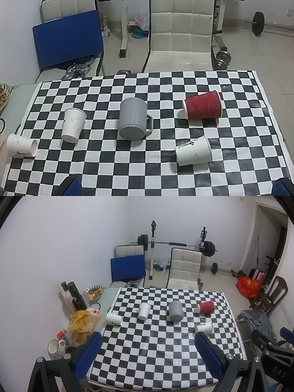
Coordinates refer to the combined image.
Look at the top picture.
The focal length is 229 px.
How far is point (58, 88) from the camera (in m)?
0.799
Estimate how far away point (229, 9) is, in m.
2.413
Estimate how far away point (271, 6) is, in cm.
240.6
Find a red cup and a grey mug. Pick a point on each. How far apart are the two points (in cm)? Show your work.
Red cup: at (202, 105), depth ≈ 67.9 cm
Grey mug: at (134, 119), depth ≈ 62.1 cm
Difference across the image ≈ 19.8 cm
Depth difference = 67.9 - 62.1 = 5.8 cm
Total distance = √(difference across the image² + depth difference²) = √(19.8² + 5.8²) = 20.6 cm
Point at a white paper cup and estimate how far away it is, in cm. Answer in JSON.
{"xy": [73, 124], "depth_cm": 62.5}
